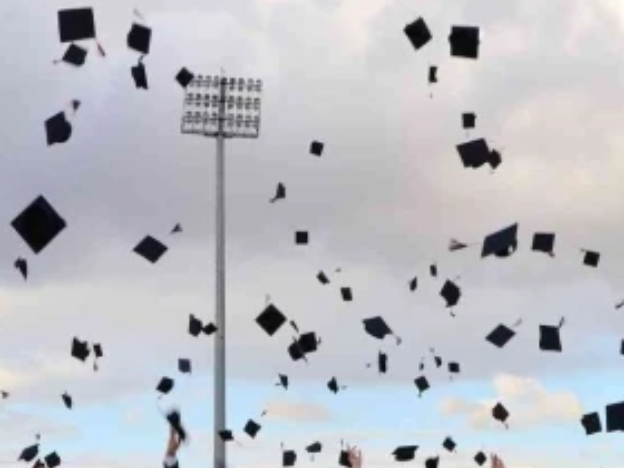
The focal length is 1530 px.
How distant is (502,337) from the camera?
15006mm

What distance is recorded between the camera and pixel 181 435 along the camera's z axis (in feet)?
29.5

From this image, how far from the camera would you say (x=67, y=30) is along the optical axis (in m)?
12.6

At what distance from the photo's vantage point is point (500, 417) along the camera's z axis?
15822mm
